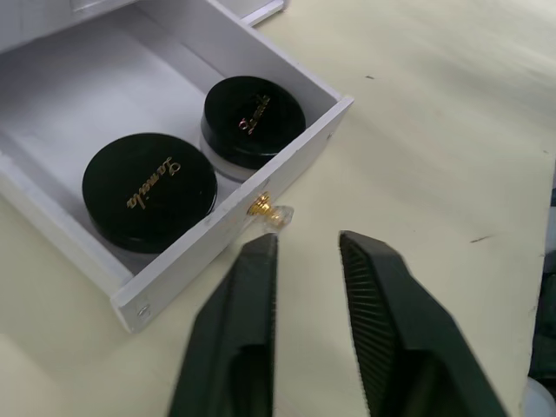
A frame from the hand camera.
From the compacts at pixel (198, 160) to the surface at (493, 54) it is 34.3 cm.
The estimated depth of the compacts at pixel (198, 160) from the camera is 15.1 cm.
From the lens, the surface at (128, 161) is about 14.3 cm away.
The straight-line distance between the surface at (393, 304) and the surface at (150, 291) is 8.5 cm.
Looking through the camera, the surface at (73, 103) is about 18.1 cm away.
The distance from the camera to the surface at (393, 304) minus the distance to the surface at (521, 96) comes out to -24.2 cm.
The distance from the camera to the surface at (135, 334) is 14.1 cm.
